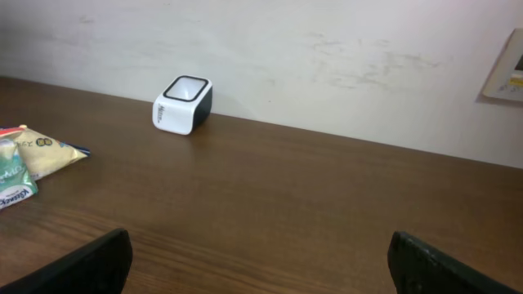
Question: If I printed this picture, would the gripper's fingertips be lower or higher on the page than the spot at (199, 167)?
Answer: The gripper's fingertips are lower in the picture.

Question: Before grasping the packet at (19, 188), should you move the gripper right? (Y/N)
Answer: N.

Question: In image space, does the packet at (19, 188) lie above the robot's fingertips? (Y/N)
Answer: Y.

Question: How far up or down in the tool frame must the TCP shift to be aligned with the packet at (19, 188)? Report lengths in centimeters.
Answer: Shift 11.2cm down.

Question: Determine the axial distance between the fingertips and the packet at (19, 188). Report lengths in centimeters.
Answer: 20.1cm more.

